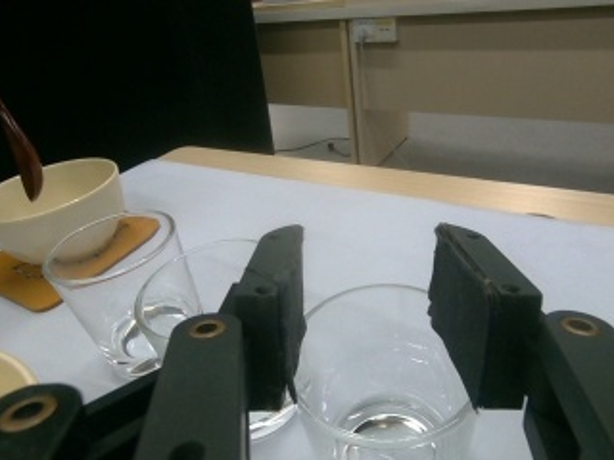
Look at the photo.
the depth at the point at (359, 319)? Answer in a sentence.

The depth is 0.18 metres.

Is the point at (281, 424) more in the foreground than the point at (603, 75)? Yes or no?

Yes.

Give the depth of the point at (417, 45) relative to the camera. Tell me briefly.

About 1.50 metres from the camera.

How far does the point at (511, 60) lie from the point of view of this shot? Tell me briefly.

Roughly 1.37 metres.

